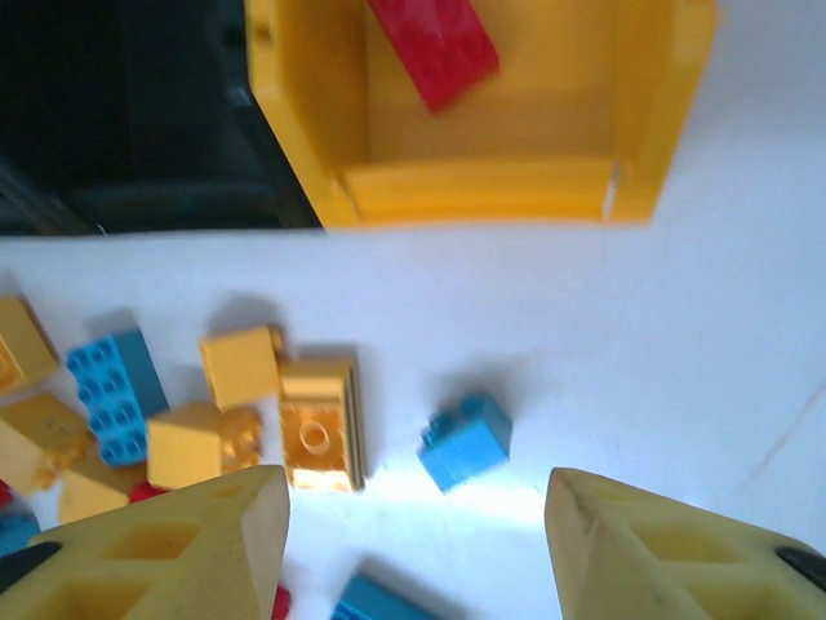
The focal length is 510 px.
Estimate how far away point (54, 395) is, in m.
0.286
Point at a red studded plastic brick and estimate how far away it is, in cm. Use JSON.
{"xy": [445, 51], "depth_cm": 19.0}
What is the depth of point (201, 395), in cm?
26.3
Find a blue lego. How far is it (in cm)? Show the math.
Position in the image: (119, 384)
Endpoints: (89, 411), (160, 385)
Span in the image = √((160 - 89)² + (411 - 385)²) = 76 px
Actual span ≈ 3.6 cm
Depth = focal length · actual span / span in the image = 510 · 3.6 / 76 = 24.2 cm
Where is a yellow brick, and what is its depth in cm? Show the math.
Position in the image: (199, 444)
Endpoints: (149, 444), (258, 444)
Span in the image = 258 - 149 = 109 px
Actual span ≈ 5.0 cm
Depth = focal length · actual span / span in the image = 510 · 5.0 / 109 = 23.4 cm
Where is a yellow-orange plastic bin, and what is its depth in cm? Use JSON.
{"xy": [577, 122], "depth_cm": 19.9}
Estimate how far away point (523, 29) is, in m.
0.199
